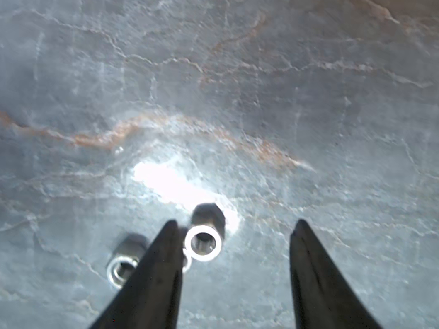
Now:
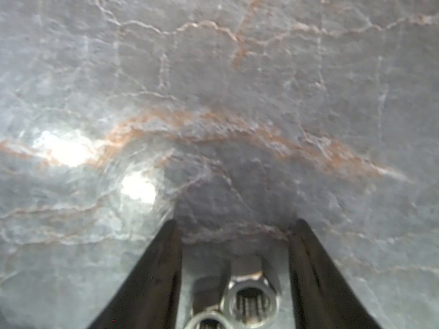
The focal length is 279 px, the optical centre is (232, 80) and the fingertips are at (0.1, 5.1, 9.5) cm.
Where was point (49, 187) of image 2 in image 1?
[73, 159]
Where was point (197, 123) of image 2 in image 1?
[174, 124]
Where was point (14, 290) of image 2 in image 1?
[47, 227]
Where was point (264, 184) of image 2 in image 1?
[217, 166]
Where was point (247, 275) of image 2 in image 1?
[203, 225]
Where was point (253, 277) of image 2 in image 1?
[207, 226]
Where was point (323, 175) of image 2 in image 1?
[257, 163]
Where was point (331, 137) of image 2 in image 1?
[262, 138]
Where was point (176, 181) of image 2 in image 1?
[159, 161]
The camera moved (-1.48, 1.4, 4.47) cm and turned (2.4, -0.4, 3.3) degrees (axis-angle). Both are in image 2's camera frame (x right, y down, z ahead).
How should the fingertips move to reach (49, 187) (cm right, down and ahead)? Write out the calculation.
Same point in image 1: (73, 159)
Lens distortion: small
Without the rotation = (73, 159) rotated by (-2.4, 0.4, -3.3) degrees = (79, 181)
Parallax in x = 79 - 49 = 30 px
Pixels from centre = 79 - 232 = -153 px
Depth = (focal length * move right - pixels from centre * move ahead) / parallax = (279 * (-1.48) - (-153) * 4.47) / 30 = (-412.92 - (-683.91)) / 30 = 270.99 / 30 = 9.0 cm
Right of the camera: about -5.9 cm
Down from the camera: about 3.2 cm
From the fingertips = (right, down, depth) - fingertips = (-5.9, 3.2, 9.0) - (0.1, 5.1, 9.5) = (-6.0, -1.9, -0.5) cm
Would closing now pinch that exact spot? no
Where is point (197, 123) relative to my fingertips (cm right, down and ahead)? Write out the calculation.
Same point in image 1: (174, 124)
Lens distortion: small, but non-square pixels can throw off triangulation
Depth by eye: about 9.0 cm
Right of the camera = (x - centre x) * depth / focal length = (197 - 232) * 9.0 / 279 = -1.1 cm
Down from the camera = (y - centre y) * depth / focal length = (123 - 80) * 9.0 / 279 = 1.4 cm
From the fingertips = (right, down, depth) - fingertips = (-1.1, 1.4, 9.0) - (0.1, 5.1, 9.5) = (-1.2, -3.7, -0.5) cm
Would closing now pinch that exact spot? no
